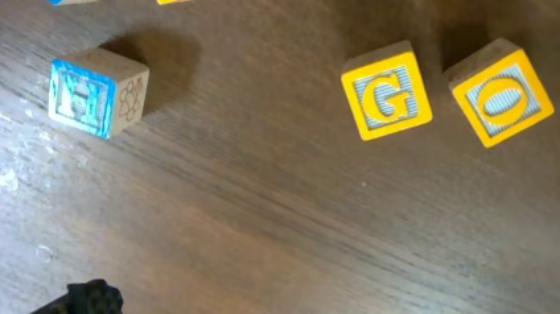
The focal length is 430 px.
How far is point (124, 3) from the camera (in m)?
0.202
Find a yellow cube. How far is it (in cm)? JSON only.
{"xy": [382, 78], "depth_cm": 17.1}
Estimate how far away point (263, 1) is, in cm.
19.5
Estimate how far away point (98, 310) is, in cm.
8.1
